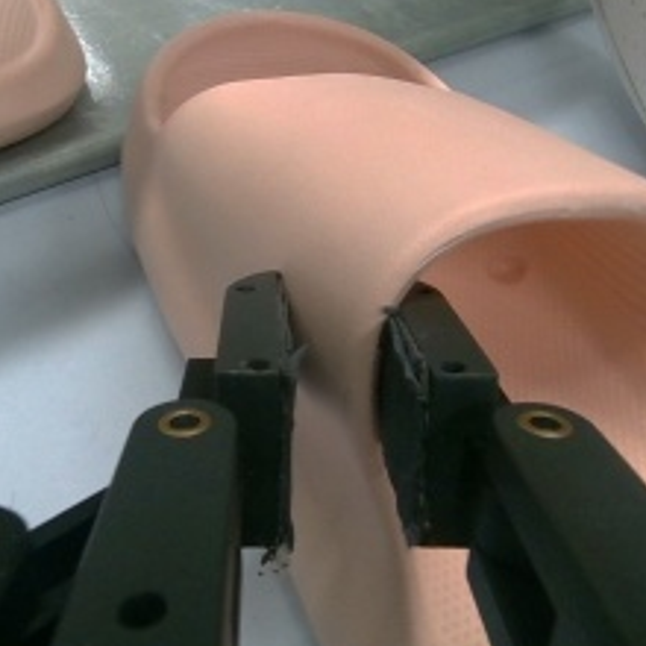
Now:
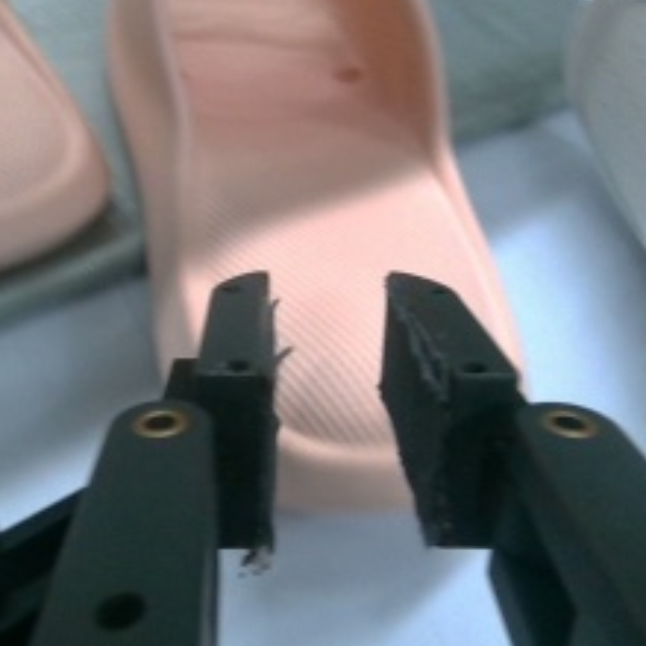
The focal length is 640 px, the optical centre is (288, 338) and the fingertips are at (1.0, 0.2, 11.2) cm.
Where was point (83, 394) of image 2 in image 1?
[61, 286]
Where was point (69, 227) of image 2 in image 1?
[38, 114]
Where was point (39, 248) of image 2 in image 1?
[7, 135]
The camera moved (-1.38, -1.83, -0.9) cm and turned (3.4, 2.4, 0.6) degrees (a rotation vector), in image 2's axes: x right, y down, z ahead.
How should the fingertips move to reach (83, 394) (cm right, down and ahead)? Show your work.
Same point in image 1: (61, 286)
Lens distortion: small
With the camera's turn undone = (61, 286) rotated by (-3.4, -2.4, -0.6) degrees = (31, 326)
Parallax in y = 326 − 394 = -68 px
Pixels from centre = 326 − 338 = -12 px
Depth = (focal length × move down − pixels from centre × move ahead) ÷ parallax = (640 × (-1.83) − (-12) × (-0.9)) ÷ (-68) = (-1171.2 − 10.8) ÷ (-68) = -1182 ÷ (-68) = 17.4 cm
Right of the camera = (x − centre x) × depth ÷ focal length = (83 − 288) × 17.4 ÷ 640 = -5.6 cm
Down from the camera = (y − centre y) × depth ÷ focal length = (394 − 338) × 17.4 ÷ 640 = 1.5 cm
Offset = (right, down, depth) − fingertips = (-5.6, 1.5, 17.4) − (1.0, 0.2, 11.2) = (-6.6, 1.3, 6.2) cm
Is that point where the fingertips would close? no
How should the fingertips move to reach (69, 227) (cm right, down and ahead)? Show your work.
Same point in image 1: (38, 114)
Lens distortion: small
With the camera's turn undone = (38, 114) rotated by (-3.4, -2.4, -0.6) degrees = (9, 155)
Parallax in y = 155 − 227 = -72 px
Pixels from centre = 155 − 338 = -183 px
Depth = (focal length × move down − pixels from centre × move ahead) ÷ parallax = (640 × (-1.83) − (-183) × (-0.9)) ÷ (-72) = (-1171.2 − 164.7) ÷ (-72) = -1335.9 ÷ (-72) = 18.6 cm
Right of the camera = (x − centre x) × depth ÷ focal length = (69 − 288) × 18.6 ÷ 640 = -6.4 cm
Down from the camera = (y − centre y) × depth ÷ focal length = (227 − 338) × 18.6 ÷ 640 = -3.2 cm
Offset = (right, down, depth) − fingertips = (-6.4, -3.2, 18.6) − (1.0, 0.2, 11.2) = (-7.4, -3.4, 7.4) cm
Is that point where the fingertips would close? no
